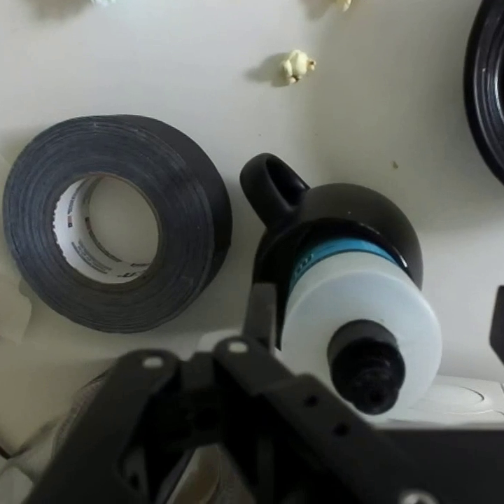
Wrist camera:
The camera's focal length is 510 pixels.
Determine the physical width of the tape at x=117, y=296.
Close to 16.0 centimetres.

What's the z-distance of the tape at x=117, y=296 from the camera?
36.5 centimetres.

